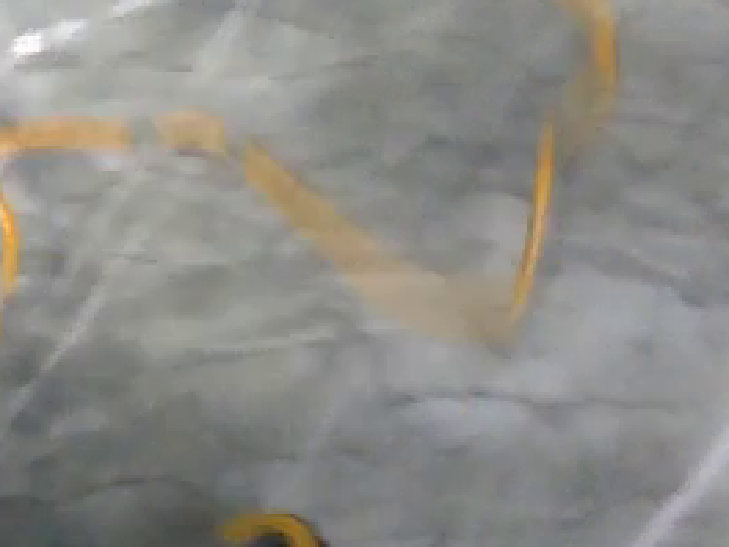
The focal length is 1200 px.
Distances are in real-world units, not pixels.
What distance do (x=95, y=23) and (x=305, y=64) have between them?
0.025 metres

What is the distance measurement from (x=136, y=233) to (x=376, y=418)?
0.124ft

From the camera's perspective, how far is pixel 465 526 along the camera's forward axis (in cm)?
15.6

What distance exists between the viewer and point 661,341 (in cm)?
15.7

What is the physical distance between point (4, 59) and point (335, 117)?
0.132 ft

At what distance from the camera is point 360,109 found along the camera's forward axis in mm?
149

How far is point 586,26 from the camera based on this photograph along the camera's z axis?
152 mm

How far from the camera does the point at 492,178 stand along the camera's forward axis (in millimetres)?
152

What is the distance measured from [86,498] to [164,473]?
0.034 ft

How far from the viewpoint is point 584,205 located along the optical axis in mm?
154

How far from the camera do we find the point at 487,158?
0.152 meters

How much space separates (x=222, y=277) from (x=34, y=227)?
0.078ft

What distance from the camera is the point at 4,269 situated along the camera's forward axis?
5.64 inches

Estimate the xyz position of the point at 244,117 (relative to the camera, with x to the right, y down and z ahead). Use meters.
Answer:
(-0.015, -0.019, 0.146)

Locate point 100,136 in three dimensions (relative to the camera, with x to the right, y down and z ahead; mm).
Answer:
(-32, -17, 144)

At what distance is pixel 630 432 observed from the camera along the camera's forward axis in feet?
0.518

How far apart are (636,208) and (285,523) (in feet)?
0.186

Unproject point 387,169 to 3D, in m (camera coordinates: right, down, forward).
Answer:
(0.002, -0.012, 0.150)
